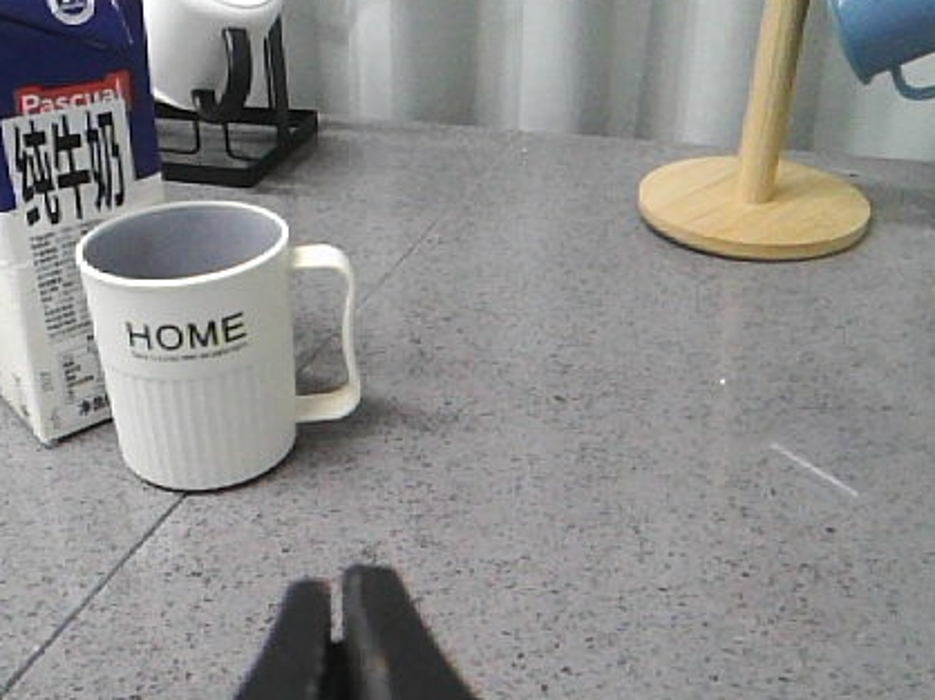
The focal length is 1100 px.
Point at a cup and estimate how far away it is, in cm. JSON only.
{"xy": [209, 285], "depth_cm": 39.9}
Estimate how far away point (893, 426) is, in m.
0.47
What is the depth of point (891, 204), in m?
0.66
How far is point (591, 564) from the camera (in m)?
0.40
